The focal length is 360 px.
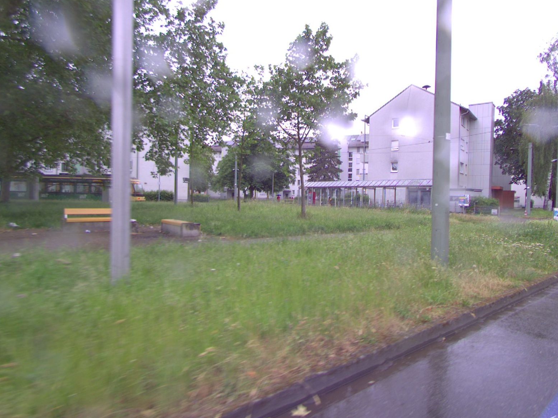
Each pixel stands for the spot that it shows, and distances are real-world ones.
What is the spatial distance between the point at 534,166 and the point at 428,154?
11.7m

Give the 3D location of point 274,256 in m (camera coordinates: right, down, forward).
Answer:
(-0.07, 0.86, 6.77)

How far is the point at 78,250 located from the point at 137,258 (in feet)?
5.04

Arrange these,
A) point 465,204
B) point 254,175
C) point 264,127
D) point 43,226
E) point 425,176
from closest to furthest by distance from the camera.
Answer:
1. point 43,226
2. point 264,127
3. point 465,204
4. point 425,176
5. point 254,175

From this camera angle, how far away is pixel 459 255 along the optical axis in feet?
22.1

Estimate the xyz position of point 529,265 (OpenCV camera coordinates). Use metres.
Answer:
(5.09, 1.10, 7.04)

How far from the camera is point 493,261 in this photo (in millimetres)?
5686

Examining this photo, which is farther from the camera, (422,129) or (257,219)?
(422,129)

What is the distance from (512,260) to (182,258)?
6318mm

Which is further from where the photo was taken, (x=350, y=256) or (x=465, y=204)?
(x=465, y=204)

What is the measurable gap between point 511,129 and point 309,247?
4720 cm

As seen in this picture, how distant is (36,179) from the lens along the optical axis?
18740 mm

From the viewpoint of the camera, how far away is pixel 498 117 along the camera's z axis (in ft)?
151

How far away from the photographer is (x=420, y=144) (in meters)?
41.8

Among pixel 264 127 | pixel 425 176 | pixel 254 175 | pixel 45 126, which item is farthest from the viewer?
pixel 254 175

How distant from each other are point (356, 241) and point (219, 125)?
10809 mm

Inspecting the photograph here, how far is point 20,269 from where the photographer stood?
177 inches

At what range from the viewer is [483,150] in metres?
42.5

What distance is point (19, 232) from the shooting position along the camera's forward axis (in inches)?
443

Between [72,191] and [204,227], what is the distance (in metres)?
35.4

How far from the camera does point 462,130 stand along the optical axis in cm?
3918

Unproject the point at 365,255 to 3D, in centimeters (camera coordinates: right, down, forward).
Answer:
(154, 80, 628)

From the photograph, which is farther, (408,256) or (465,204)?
(465,204)
